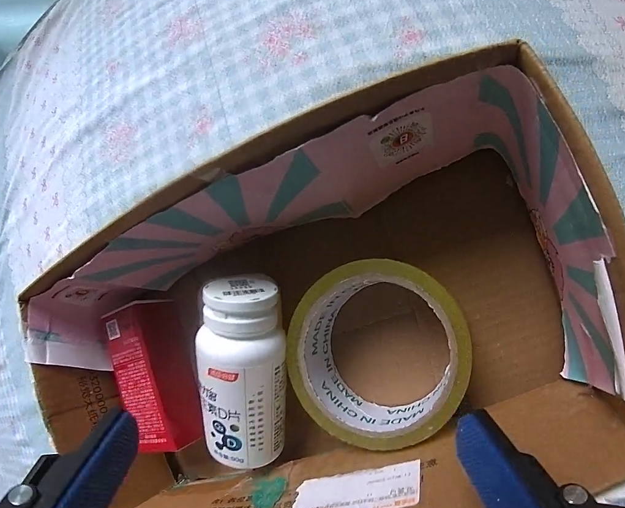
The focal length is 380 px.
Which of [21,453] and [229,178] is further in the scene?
[21,453]

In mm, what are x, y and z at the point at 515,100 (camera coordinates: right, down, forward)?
(85, -67, 132)

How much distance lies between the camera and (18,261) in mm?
353

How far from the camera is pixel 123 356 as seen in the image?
0.745 feet

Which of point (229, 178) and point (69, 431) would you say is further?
point (69, 431)

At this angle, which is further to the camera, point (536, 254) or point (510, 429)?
point (536, 254)

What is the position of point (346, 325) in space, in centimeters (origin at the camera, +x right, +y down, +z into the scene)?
(2.0, 4.2, 22.1)

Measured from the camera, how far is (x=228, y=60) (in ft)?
0.865

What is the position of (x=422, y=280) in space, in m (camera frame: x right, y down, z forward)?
(0.051, 0.012, 0.169)

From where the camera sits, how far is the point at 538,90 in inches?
4.36

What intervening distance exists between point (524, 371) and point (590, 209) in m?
0.112

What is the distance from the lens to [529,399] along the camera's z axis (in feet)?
0.530

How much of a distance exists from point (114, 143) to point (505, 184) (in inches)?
12.36

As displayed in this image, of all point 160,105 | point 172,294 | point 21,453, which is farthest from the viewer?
point 21,453

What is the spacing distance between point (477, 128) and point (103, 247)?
199 millimetres

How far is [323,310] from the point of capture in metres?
0.197

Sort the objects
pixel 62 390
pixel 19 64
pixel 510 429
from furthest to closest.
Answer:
pixel 19 64
pixel 62 390
pixel 510 429

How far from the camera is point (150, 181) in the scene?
0.913 ft

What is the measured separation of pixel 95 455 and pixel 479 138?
0.688 feet

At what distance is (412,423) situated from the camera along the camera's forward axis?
0.545ft

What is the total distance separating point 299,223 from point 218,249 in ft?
0.177

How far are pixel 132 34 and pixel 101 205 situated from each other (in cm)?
18.9

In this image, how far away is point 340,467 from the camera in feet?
0.581
